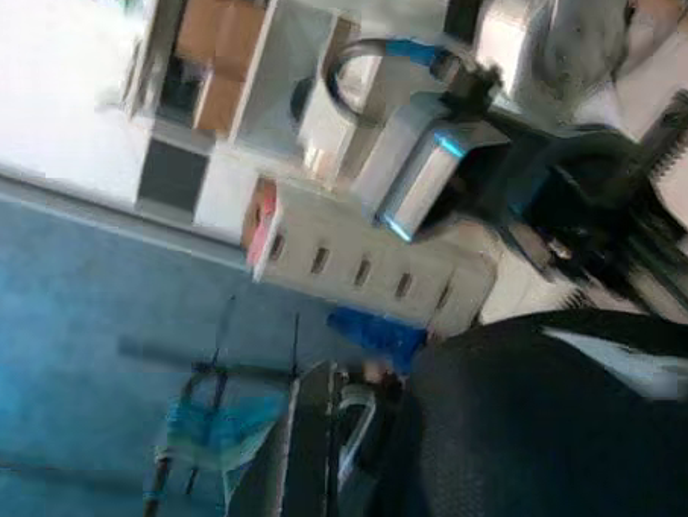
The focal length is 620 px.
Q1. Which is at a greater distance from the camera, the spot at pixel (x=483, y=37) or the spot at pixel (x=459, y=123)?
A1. The spot at pixel (x=483, y=37).

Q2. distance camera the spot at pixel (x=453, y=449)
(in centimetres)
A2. The depth is 8.7cm.

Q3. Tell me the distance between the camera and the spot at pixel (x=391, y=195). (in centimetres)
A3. Close to 20.7cm.

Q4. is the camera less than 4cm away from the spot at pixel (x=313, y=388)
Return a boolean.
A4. False

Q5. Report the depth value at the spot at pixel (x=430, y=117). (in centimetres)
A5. It's 20.6cm away.

